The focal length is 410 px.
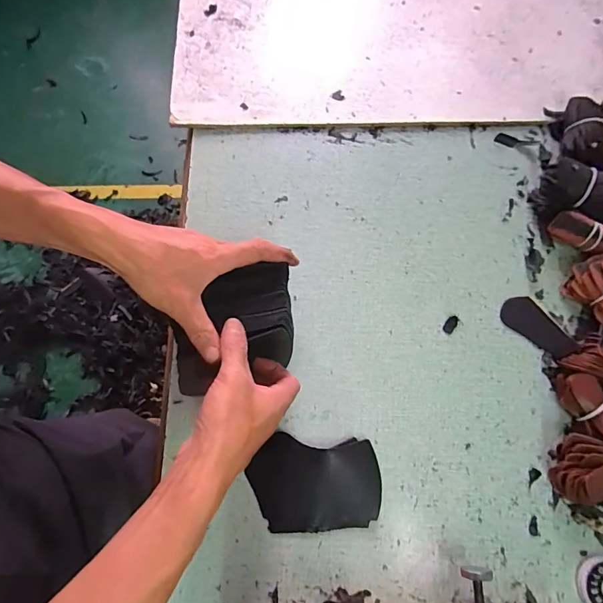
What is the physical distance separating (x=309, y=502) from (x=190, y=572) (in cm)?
12.8

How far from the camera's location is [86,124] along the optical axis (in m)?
1.395

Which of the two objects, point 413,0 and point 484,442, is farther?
point 413,0

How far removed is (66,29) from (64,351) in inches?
46.64

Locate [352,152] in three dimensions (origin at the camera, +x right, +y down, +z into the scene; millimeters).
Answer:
(57, -170, 500)

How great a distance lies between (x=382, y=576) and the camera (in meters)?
0.363

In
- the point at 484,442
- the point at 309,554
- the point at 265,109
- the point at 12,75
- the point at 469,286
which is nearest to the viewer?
the point at 309,554

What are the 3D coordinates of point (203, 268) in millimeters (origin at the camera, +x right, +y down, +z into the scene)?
(-81, -25, 337)

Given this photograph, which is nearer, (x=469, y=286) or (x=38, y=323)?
(x=469, y=286)

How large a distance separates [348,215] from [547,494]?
0.343 meters

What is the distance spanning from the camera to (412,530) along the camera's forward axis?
0.376 meters

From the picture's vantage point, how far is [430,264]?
458 millimetres

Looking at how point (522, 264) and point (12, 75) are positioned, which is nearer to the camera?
point (522, 264)

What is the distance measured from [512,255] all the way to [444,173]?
12.0 centimetres

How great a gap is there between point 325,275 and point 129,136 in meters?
1.221

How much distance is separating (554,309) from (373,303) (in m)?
0.186

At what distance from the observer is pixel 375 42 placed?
1.749 ft

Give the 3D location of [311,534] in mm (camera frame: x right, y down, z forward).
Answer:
(8, 222, 371)

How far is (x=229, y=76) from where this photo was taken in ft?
1.702

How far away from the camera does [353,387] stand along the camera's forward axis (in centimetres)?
41.7

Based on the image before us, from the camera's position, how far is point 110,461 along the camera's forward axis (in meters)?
0.380

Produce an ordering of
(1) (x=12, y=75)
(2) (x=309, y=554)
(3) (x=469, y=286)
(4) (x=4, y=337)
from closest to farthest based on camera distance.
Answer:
1. (2) (x=309, y=554)
2. (3) (x=469, y=286)
3. (4) (x=4, y=337)
4. (1) (x=12, y=75)

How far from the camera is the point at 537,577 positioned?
1.197 feet
